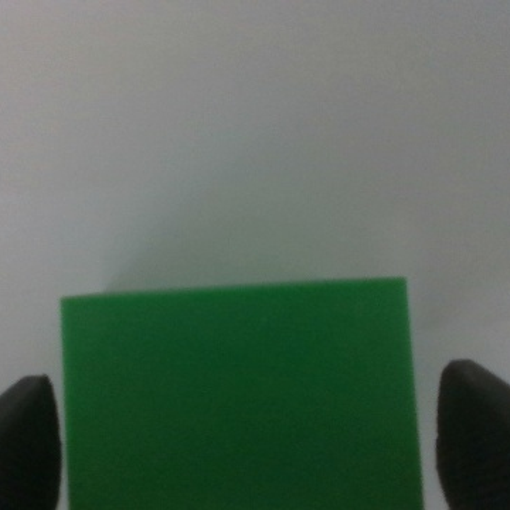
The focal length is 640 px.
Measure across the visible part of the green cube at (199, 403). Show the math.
Real size ≈ 6.5 cm
Edges: (64, 410), (413, 393)
Size in the image = sqrt((413 - 64)^2 + (410 - 393)^2) = 349 px
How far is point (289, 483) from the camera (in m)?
0.103
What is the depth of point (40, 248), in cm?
15.2
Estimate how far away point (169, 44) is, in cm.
16.0
